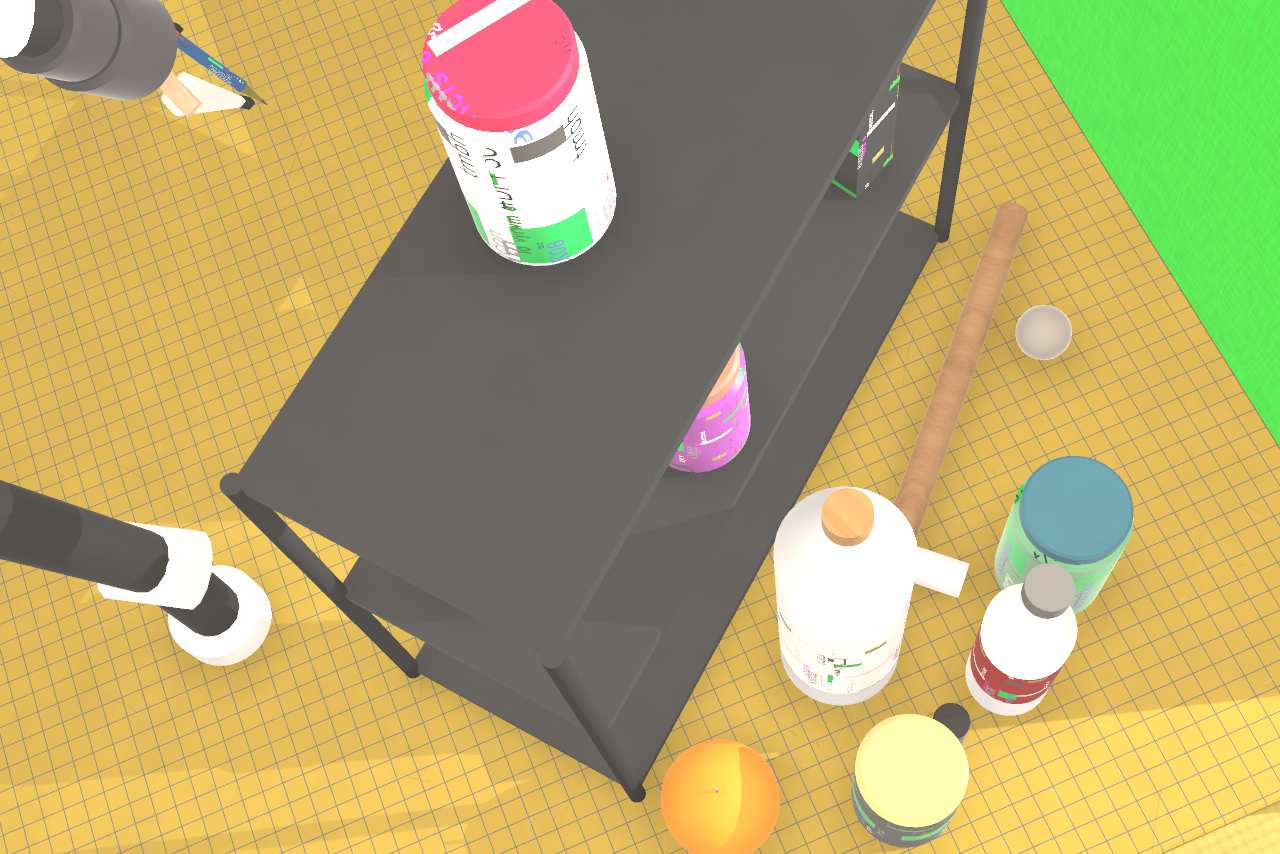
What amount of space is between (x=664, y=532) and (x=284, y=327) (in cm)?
47.6

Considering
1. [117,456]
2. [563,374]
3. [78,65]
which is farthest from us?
[117,456]

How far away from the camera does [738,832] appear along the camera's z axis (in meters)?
1.101

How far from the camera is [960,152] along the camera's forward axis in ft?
3.927

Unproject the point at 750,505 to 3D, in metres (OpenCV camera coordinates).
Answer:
(0.085, 0.060, 1.244)

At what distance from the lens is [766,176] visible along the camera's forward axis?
88.3 cm

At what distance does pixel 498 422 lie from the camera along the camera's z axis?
844 millimetres

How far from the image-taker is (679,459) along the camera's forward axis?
3.335ft

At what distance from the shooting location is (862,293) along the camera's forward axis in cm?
130.1

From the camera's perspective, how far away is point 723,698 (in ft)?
3.947

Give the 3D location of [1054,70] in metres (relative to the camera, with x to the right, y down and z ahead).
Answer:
(0.442, -0.380, 1.731)

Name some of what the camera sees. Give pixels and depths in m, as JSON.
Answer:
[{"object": "ball", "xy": [1043, 332], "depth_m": 1.242}, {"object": "can", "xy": [908, 780], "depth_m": 1.060}]

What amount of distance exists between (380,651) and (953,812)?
0.449 metres

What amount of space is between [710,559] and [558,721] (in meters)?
0.166

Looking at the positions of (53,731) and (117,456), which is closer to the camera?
(53,731)

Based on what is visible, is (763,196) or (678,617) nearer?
(763,196)

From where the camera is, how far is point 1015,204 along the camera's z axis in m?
1.302

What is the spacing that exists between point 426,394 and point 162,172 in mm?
679
